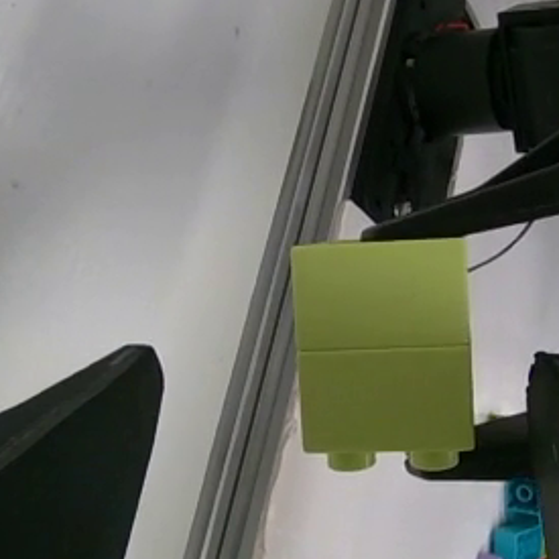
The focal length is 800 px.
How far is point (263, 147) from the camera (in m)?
0.39
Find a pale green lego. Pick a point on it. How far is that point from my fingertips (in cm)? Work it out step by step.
Where the fingertips would meet: at (333, 369), depth ≈ 14.9 cm
Pale green lego: at (381, 307), depth ≈ 14.4 cm
Ahead = object depth − fingertip depth = 14.4 − 14.9 = -0.5 cm
Right of the fingertips ≈ 0.9 cm
Down from the fingertips ≈ -1.2 cm
Total distance = √(ahead² + right² + down²) = √((-0.5)² + 0.9² + (-1.2)²) = 1.6 cm
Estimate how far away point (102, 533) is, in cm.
12.0
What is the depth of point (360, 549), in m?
0.47
